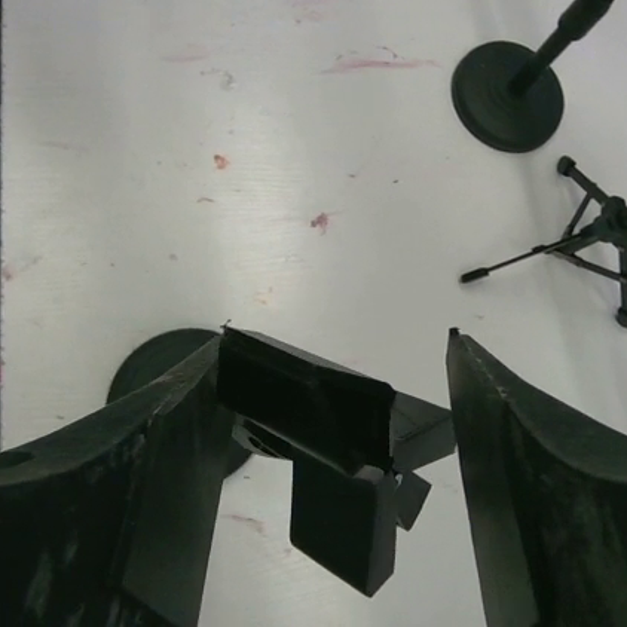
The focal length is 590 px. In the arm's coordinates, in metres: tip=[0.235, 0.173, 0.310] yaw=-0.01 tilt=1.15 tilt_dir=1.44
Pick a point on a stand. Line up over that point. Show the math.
Stand: at (618, 226)
Where the gripper would land: (256, 403)
Gap right in the picture ≈ 0.249 m
Gap up in the picture ≈ 0.121 m
Picture right, in the arm's axes = (cos(yaw), sin(yaw)) = (cos(-0.01), sin(-0.01)) = (1.000, -0.010)
Picture up, in the arm's axes = (-sin(yaw), cos(yaw)) = (0.010, 1.000)
Move = gap right · picture right + gap up · picture up = 0.249 · (1.000, -0.010) + 0.121 · (0.010, 1.000) = (0.250, 0.119) m
New position = tip + move = (0.235, 0.173) + (0.250, 0.119) = (0.485, 0.292) m
Length of the move = √(0.250² + 0.119²) = 0.277 m
Already lined up (within 0.02 m)? 0.277 ≥ 0.02, so no
